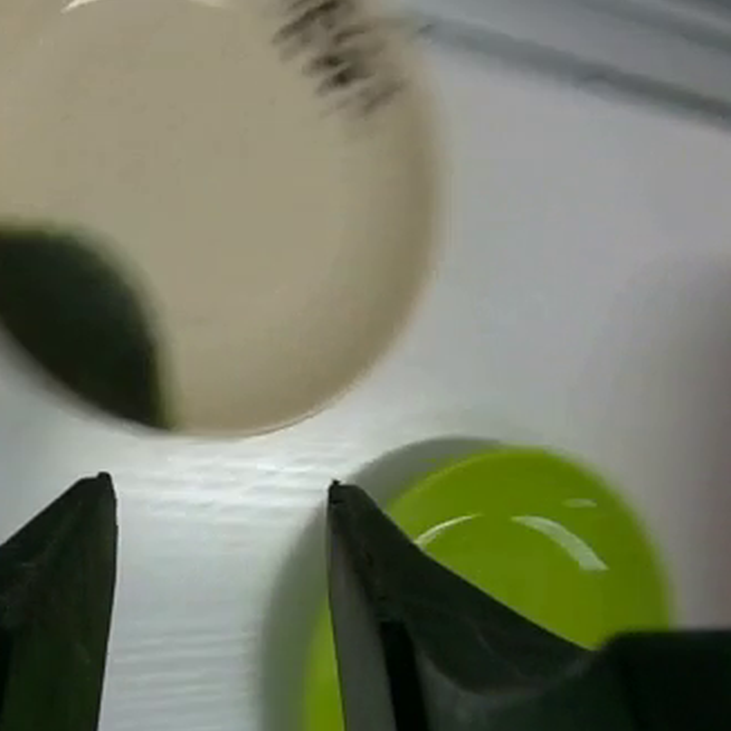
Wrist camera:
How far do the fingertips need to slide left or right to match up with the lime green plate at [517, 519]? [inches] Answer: 3.7 in right
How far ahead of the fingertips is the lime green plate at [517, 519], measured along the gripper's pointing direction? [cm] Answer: 7.9 cm
